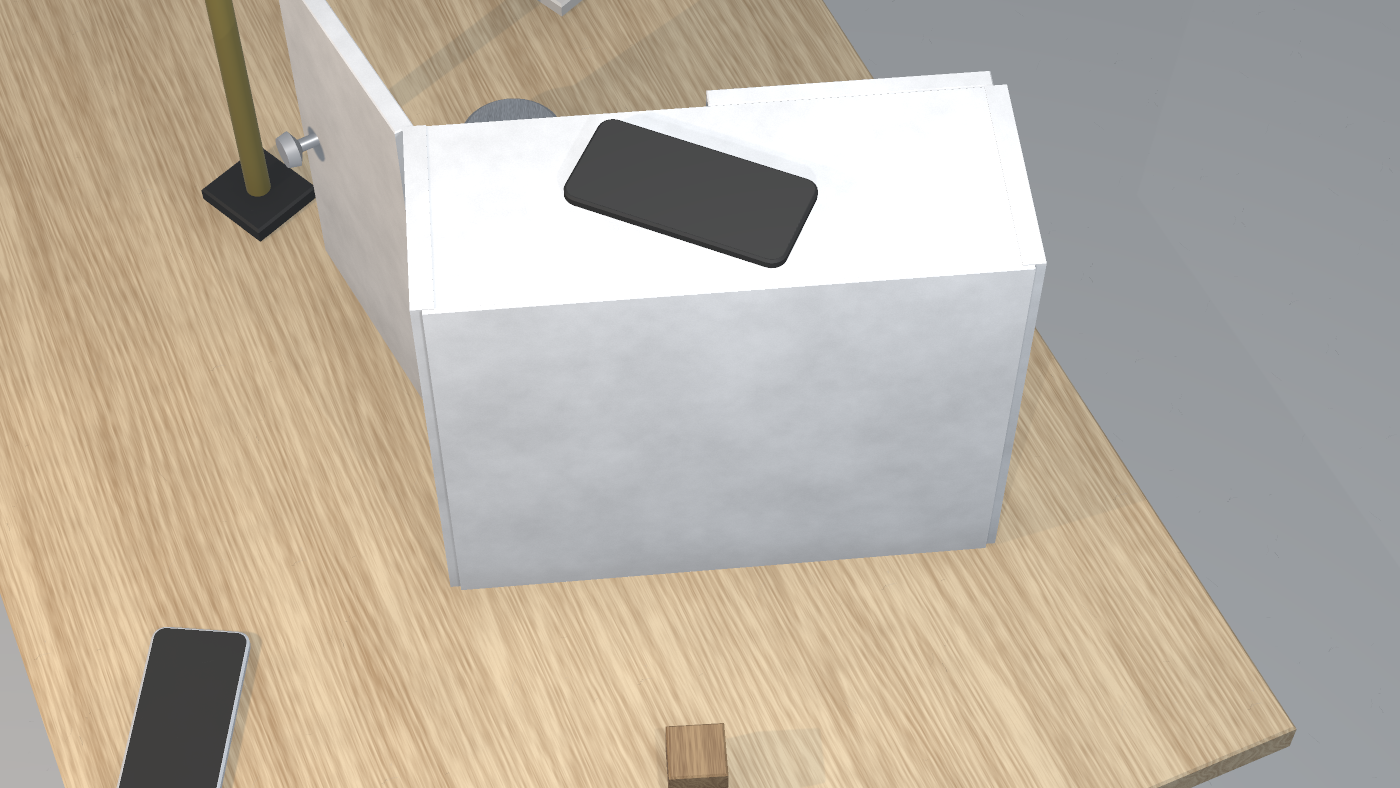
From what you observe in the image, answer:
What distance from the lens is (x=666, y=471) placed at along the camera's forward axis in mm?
1760

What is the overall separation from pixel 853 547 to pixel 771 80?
18.75 inches

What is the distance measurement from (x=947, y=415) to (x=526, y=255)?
0.32m

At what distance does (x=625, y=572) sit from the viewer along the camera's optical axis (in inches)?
73.39

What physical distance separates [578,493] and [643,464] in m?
0.06

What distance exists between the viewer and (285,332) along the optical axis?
6.552 ft

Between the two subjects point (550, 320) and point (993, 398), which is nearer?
point (550, 320)

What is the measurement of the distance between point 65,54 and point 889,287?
88.9 cm

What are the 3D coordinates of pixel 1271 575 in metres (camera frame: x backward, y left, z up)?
(-2.622, -0.588, -0.187)

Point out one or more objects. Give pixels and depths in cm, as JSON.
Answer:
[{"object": "block", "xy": [696, 756], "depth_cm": 173.9}]

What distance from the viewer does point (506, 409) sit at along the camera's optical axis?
1681 millimetres

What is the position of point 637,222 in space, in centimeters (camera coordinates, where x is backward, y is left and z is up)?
(-162.6, 4.0, 10.9)

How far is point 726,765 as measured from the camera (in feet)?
5.70

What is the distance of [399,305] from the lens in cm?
188.6

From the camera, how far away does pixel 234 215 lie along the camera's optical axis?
204.9cm

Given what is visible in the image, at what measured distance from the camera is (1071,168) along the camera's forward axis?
9.638 ft

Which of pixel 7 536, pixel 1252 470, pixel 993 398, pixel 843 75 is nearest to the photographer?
pixel 993 398

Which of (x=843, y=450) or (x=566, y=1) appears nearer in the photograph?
(x=843, y=450)
